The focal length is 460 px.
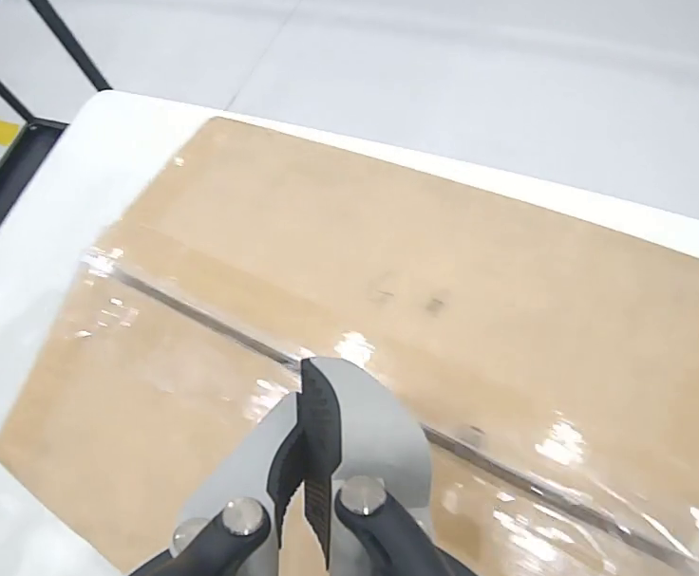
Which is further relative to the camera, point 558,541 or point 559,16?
point 559,16

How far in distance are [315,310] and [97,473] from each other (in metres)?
0.134

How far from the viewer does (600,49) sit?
1.363 metres

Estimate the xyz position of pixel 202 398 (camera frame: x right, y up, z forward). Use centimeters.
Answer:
(-7.1, -5.4, 20.4)

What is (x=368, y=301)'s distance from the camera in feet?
0.690

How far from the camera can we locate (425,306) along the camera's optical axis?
0.205 meters

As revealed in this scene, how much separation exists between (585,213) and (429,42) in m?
1.263

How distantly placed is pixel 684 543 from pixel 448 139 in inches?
48.77

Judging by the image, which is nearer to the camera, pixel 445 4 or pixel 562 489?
pixel 562 489

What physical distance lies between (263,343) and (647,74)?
147.8cm

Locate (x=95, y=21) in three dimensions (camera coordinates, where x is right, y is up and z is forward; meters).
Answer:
(-1.033, 1.071, 1.892)

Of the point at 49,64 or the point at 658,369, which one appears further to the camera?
the point at 49,64

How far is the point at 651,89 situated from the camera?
1.266 meters

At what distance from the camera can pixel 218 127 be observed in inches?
11.54

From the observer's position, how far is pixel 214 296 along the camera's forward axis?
0.223 m

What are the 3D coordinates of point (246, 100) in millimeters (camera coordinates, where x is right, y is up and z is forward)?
(-337, 572, 1502)

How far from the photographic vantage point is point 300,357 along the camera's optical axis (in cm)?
19.9

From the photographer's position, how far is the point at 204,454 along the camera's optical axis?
7.64 inches

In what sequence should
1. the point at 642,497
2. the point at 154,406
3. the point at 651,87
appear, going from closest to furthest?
the point at 642,497
the point at 154,406
the point at 651,87

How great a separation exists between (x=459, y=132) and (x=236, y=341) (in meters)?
1.207

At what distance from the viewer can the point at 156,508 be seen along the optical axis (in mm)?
189

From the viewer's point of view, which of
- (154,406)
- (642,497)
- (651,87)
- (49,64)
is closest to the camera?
(642,497)

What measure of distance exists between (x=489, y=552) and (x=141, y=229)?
0.768 feet
